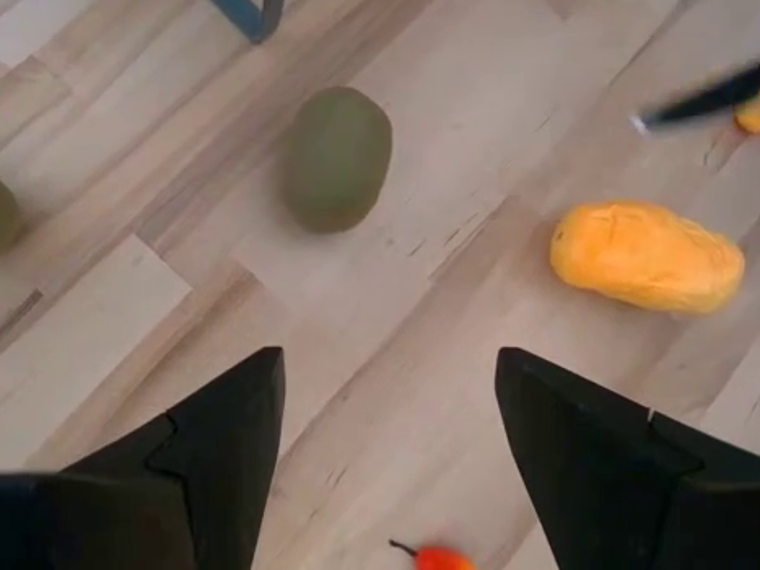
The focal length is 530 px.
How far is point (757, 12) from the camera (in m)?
0.35
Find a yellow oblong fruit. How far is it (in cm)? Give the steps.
Location: (632, 253)
Opposite edges: (557, 227), (739, 284)
Apparent size = √((739 − 557)² + (284 − 227)²) = 191 px
True size ≈ 10.5 cm
Depth = focal length × true size / apparent size = 530 × 10.5 / 191 = 29.1 cm
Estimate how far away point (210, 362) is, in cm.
27.1
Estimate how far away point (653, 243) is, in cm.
26.9
